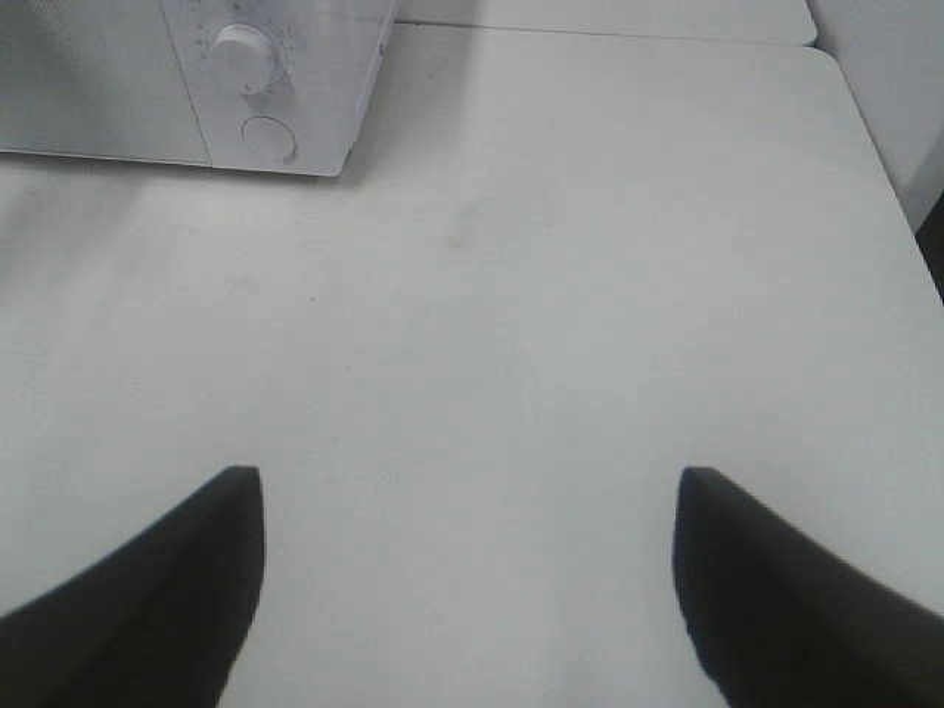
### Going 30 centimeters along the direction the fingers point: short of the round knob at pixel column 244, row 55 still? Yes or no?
yes

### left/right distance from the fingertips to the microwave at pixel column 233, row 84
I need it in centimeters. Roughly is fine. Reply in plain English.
With respect to the gripper tips, the lateral displacement of the microwave at pixel column 233, row 84 is 14 centimeters left.

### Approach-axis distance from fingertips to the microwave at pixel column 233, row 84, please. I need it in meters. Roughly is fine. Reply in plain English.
The forward offset of the microwave at pixel column 233, row 84 from the gripper's fingertips along the gripper's pointing direction is 0.37 meters.

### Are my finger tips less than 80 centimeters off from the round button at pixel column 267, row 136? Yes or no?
yes

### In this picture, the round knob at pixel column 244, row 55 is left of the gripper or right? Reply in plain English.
With respect to the fingers, the round knob at pixel column 244, row 55 is located on the left.

